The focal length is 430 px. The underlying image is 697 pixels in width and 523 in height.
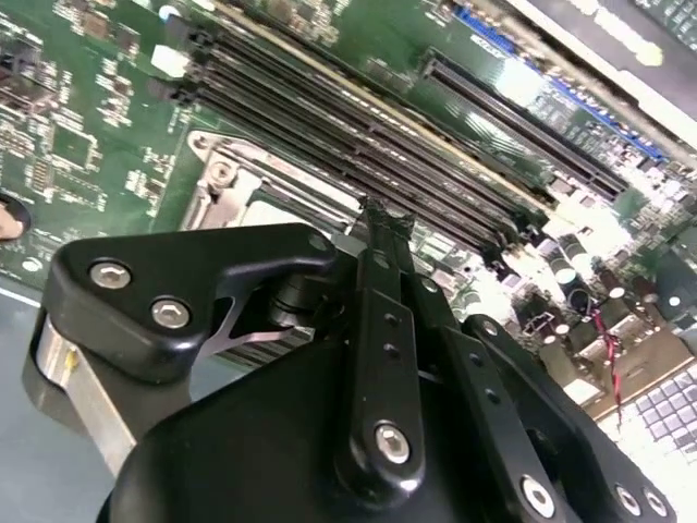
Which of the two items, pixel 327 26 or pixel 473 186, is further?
pixel 473 186

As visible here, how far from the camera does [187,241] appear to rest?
0.089 m

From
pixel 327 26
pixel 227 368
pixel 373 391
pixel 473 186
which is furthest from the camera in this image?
pixel 227 368

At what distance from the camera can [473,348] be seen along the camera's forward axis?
0.307 feet

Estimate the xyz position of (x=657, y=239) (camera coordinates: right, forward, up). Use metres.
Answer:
(0.132, 0.182, 0.009)

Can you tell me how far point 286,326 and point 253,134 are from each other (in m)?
0.087

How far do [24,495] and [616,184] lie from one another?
38.3 centimetres

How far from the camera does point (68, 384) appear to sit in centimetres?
7.5

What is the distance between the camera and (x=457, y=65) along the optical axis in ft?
0.474

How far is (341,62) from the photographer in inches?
5.78

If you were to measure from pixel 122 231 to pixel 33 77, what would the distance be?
0.220ft

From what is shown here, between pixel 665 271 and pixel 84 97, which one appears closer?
pixel 84 97

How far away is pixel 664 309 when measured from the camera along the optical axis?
0.188 meters

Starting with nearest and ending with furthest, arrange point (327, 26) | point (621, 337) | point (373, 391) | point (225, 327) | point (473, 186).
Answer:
1. point (373, 391)
2. point (225, 327)
3. point (327, 26)
4. point (473, 186)
5. point (621, 337)

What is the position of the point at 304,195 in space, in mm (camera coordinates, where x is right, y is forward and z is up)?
(-17, 175, 26)

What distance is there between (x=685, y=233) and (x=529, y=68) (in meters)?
0.101

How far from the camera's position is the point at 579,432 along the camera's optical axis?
0.088 meters

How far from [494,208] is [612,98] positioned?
8.8 cm

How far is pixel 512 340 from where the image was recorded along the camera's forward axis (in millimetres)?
114

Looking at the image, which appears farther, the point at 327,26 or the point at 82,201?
the point at 82,201

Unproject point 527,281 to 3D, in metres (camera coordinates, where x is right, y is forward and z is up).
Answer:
(0.083, 0.199, -0.010)

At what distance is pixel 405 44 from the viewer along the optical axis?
0.143 m

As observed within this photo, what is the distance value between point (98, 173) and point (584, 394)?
23.7cm
